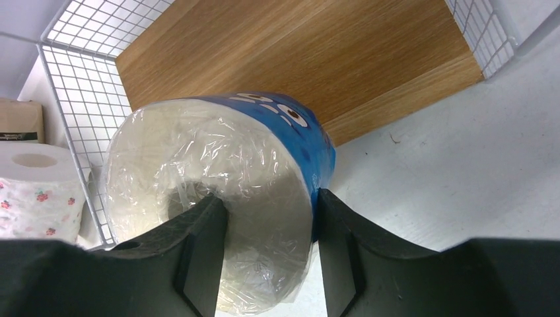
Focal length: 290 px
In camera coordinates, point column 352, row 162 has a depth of 22.2 centimetres.
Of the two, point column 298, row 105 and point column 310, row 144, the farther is point column 298, row 105.
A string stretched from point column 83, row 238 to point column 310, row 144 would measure 40.8 centimetres.
